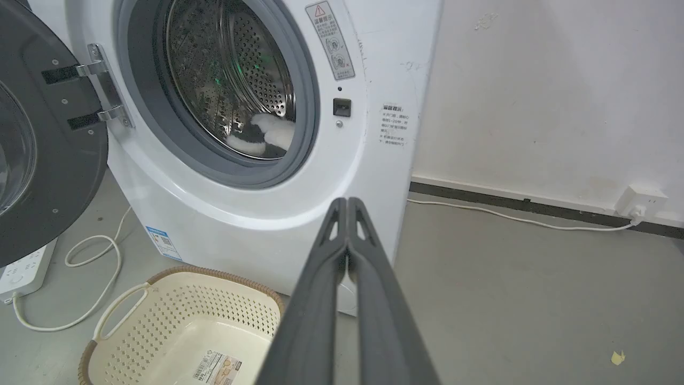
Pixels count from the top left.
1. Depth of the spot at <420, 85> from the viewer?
26.8 centimeters
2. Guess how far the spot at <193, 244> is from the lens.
60.9 centimeters
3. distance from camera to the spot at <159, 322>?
52.2 centimeters
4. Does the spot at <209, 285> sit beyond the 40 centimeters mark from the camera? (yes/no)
yes
